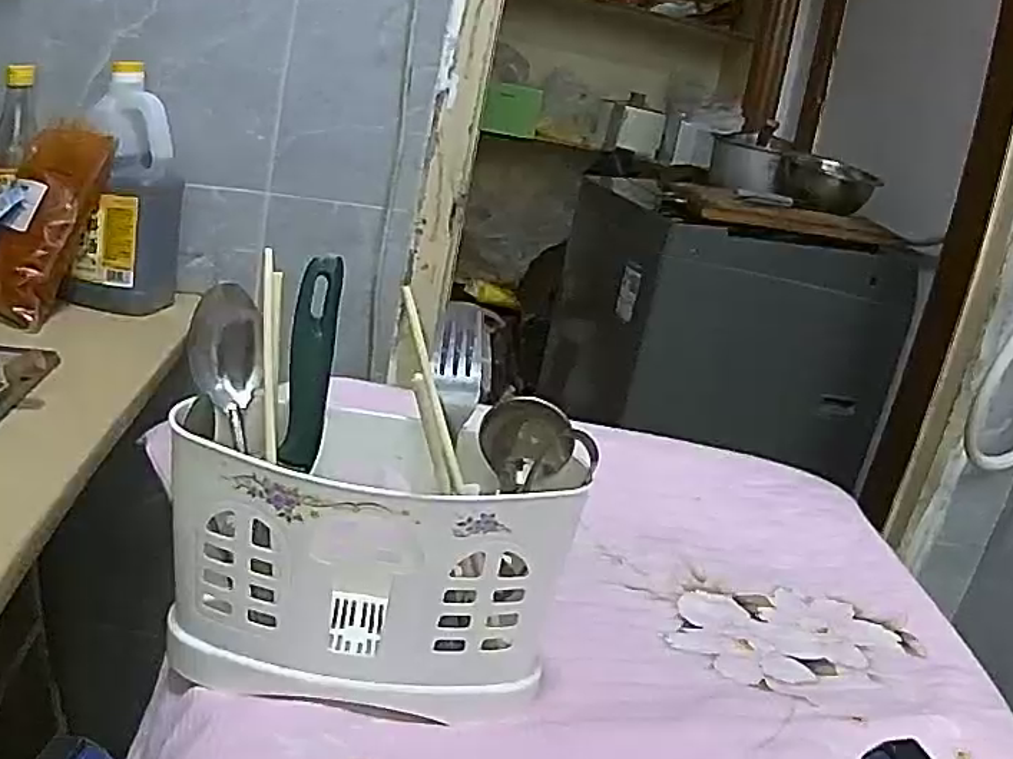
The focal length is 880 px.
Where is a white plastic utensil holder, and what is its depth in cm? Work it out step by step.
Position in the image: (344, 582)
Endpoints: (174, 539), (560, 581)
Size in the image = √((560 - 174)² + (581 - 539)²) = 388 px
True size ≈ 17.6 cm
Distance from the camera = focal length · true size / size in the image = 880 · 17.6 / 388 = 39.9 cm
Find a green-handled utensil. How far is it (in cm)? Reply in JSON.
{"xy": [321, 284], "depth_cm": 39.9}
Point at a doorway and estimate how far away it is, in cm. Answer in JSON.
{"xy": [886, 6], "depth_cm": 151.7}
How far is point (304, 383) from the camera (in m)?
0.403
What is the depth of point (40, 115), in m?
0.803
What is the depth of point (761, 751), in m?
0.429
